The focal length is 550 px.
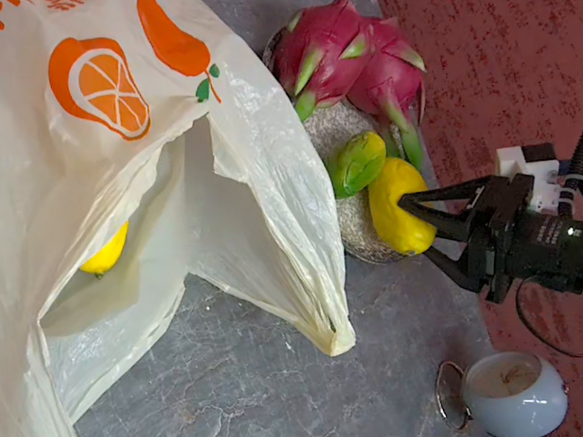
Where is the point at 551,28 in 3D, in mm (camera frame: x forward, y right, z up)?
(867, 309, 225)

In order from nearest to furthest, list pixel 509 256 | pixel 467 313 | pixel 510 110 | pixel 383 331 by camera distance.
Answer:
pixel 509 256, pixel 383 331, pixel 467 313, pixel 510 110

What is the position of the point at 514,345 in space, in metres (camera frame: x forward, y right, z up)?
(0.870, 0.279, -0.162)

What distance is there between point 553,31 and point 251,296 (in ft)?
1.98

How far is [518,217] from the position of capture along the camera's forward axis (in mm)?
561

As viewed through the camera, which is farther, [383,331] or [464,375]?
[464,375]

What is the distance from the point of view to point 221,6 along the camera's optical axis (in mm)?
618

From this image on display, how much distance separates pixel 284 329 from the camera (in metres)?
0.52

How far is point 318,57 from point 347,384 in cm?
29.2

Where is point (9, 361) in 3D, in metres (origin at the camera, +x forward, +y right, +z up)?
(0.169, -0.094, -0.046)

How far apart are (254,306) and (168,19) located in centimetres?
26.1

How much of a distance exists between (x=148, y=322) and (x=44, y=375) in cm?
18.2

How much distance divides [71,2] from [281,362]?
0.34 meters

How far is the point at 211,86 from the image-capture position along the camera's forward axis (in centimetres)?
32.0

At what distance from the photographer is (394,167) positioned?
0.63 m

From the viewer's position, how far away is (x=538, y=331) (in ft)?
2.81

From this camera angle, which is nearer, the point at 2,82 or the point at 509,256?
the point at 2,82

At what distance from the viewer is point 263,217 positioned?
0.38 m

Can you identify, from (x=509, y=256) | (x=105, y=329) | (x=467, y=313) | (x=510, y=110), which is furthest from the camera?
(x=510, y=110)

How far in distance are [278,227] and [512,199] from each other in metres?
0.26

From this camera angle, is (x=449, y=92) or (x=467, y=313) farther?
(x=449, y=92)

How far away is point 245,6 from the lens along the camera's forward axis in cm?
65.3

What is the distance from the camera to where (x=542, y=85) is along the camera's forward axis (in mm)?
871
